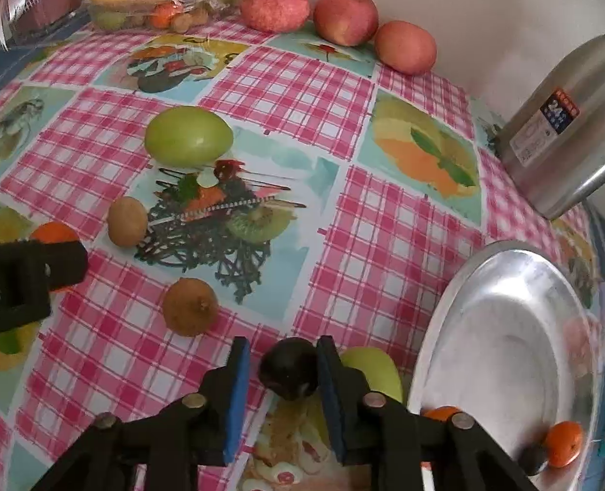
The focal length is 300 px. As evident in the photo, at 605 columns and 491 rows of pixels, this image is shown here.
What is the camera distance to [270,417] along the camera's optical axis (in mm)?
124

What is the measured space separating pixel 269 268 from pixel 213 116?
3.76 inches

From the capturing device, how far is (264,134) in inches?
7.73

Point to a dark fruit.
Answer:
(533, 461)

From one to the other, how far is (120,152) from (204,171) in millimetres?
65

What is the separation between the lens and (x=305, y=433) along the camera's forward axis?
0.124m

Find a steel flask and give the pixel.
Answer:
(570, 130)

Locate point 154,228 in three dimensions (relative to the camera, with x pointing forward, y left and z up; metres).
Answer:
(0.152, 0.083, 0.011)

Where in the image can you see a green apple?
(370, 367)

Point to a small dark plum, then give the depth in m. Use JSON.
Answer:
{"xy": [288, 372], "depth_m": 0.115}

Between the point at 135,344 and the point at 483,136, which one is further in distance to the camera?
the point at 483,136

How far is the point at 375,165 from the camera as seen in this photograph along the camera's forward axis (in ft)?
0.672

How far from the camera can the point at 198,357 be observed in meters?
0.129

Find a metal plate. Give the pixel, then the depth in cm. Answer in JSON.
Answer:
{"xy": [513, 324], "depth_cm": 17.8}

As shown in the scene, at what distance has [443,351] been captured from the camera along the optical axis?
15.4 cm

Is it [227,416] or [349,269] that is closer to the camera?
[227,416]

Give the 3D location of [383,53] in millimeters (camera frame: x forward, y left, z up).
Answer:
(274, -95, 218)

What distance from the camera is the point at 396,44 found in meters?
0.257

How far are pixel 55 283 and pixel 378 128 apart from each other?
23.5cm

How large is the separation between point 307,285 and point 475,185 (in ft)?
0.597

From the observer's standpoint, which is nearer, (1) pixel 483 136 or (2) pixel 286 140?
(2) pixel 286 140

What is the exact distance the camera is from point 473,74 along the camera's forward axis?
0.304 m
